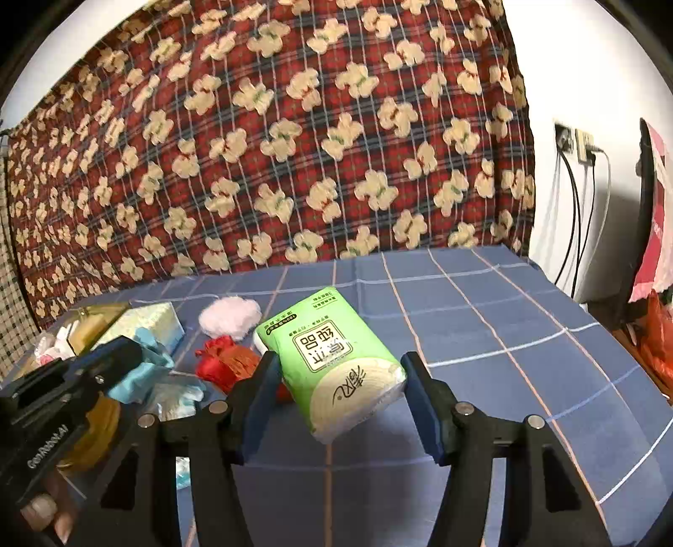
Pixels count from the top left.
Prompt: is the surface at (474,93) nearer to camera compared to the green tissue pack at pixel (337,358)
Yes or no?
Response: no

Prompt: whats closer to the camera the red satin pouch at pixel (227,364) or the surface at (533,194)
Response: the red satin pouch at pixel (227,364)

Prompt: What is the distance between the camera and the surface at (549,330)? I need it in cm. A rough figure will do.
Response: about 22 centimetres

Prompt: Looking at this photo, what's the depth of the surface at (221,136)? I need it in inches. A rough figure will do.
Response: about 14 inches

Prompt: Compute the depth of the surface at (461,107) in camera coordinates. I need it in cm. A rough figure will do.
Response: about 35 centimetres

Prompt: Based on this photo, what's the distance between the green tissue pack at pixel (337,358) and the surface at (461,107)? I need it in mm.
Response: about 497 millimetres

